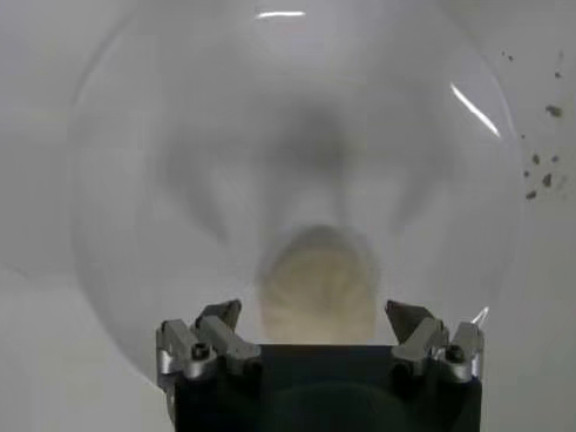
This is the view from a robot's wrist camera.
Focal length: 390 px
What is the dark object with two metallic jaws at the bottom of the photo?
It is the gripper that the camera is looking over.
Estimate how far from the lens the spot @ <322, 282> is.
11.2in.
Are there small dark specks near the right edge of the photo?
Yes, there are several.
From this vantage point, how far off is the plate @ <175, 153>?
10.6in.
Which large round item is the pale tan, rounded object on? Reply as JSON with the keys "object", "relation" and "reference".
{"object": "pale tan rounded object", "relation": "on", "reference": "white plate"}
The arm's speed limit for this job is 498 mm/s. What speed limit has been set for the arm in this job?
498 mm/s
